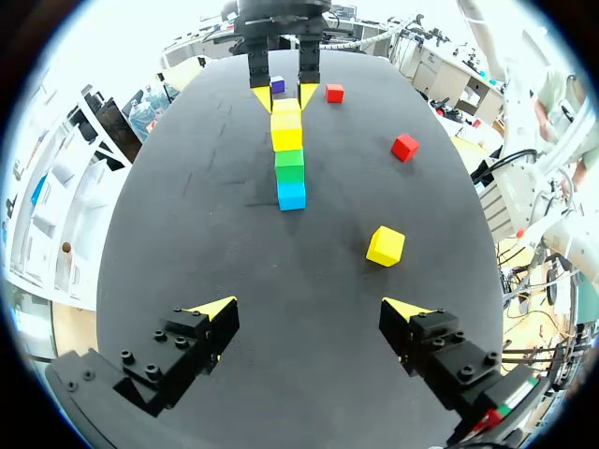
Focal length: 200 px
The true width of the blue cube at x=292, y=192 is 3 centimetres.
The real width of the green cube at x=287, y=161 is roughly 3 centimetres.
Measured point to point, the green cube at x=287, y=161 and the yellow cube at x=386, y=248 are 13 centimetres apart.
